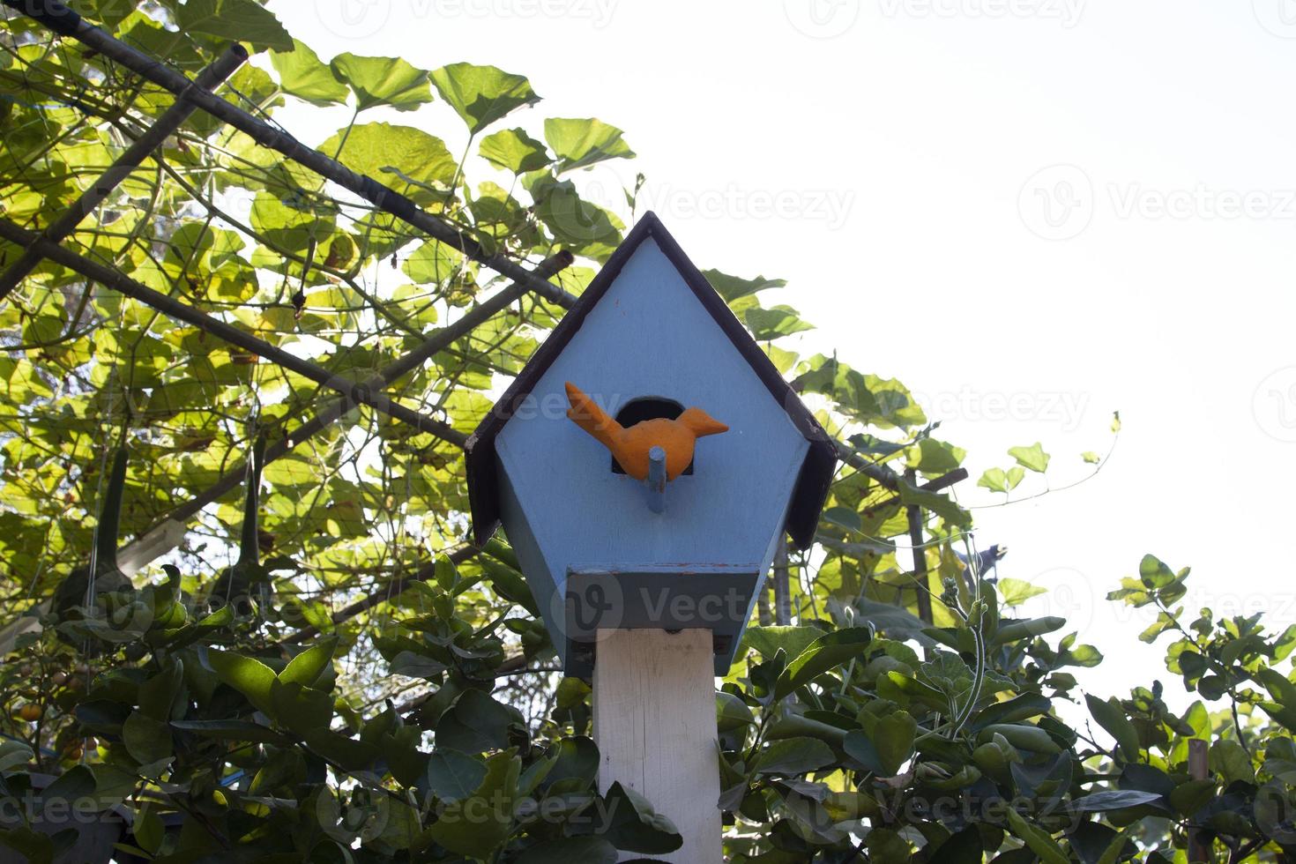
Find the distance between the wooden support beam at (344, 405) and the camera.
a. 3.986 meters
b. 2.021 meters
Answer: b.
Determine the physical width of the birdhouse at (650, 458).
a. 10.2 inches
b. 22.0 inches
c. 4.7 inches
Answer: a.
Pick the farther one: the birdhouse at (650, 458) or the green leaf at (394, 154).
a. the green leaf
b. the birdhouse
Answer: a.
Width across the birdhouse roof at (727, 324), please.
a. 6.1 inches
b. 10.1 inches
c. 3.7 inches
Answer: b.
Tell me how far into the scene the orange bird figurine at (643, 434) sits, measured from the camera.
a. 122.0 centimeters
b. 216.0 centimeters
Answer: a.
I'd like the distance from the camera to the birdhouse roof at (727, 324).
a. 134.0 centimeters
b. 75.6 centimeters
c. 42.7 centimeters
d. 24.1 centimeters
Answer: a.
